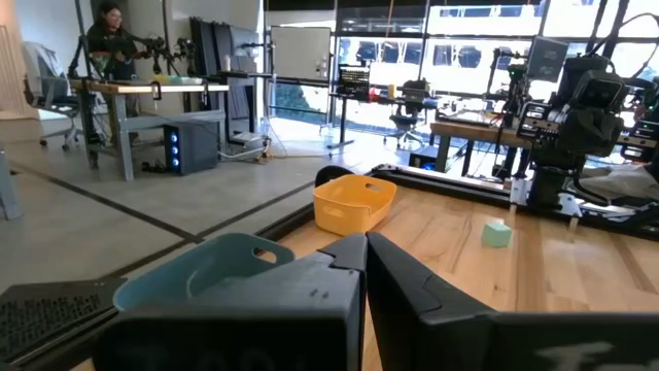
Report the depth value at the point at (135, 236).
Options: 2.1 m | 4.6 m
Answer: 2.1 m
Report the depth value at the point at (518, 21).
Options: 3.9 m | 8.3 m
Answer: 3.9 m
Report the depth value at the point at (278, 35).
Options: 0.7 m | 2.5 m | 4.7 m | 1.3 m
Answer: 4.7 m
